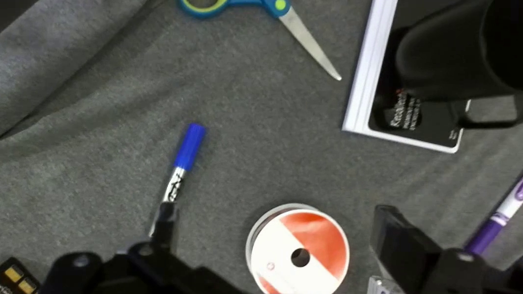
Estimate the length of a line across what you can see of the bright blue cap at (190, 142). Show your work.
Physical span ≈ 4.6 cm
Opposite edges: (180, 169), (198, 124)
Span in pixels = √((198 - 180)² + (169 - 124)²) = 48 px
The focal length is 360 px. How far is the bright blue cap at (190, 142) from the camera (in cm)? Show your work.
Distance from the camera = focal length × physical span / span in pixels = 360 × 4.6 / 48 = 34.5 cm
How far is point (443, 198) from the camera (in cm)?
39.3
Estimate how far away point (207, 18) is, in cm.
34.0
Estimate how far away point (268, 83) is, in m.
0.357
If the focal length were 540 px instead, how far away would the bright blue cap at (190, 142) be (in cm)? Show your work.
Distance from the camera = focal length × physical span / span in pixels = 540 × 4.6 / 48 = 51.8 cm
